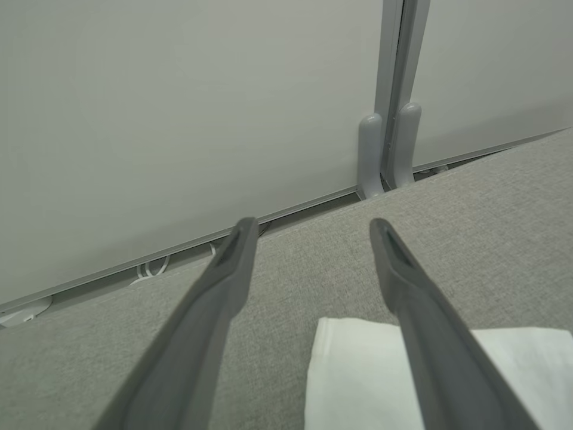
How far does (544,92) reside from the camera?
46.0 cm

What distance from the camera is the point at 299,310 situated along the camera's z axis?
0.162 m

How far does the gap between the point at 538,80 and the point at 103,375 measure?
67.7cm

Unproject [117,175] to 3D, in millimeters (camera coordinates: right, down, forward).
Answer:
(-232, -56, 431)

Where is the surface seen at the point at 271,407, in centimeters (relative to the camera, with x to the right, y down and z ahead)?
(-0.7, 8.8, 13.5)

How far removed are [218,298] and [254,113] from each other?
0.355m

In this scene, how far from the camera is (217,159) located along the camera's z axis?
0.442 meters

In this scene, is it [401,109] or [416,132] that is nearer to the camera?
[401,109]

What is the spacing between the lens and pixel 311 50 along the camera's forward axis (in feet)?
1.121

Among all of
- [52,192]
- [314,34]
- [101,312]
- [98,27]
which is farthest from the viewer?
[52,192]

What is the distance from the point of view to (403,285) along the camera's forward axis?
7.4 cm

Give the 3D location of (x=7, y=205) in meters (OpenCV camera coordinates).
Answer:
(-0.381, -0.014, 0.430)

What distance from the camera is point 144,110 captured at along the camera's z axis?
365 mm

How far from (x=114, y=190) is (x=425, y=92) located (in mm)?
488

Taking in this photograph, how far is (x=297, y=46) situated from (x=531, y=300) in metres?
0.334

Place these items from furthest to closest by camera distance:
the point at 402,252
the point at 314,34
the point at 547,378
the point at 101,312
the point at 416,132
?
the point at 416,132 > the point at 314,34 > the point at 101,312 > the point at 547,378 > the point at 402,252

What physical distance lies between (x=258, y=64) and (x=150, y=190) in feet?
0.820

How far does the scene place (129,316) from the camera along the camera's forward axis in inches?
7.39

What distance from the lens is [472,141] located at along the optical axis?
52.0 cm

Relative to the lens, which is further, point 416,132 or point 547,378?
point 416,132

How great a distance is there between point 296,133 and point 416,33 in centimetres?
20.7

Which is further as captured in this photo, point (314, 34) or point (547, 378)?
point (314, 34)

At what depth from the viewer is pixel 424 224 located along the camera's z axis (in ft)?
0.598
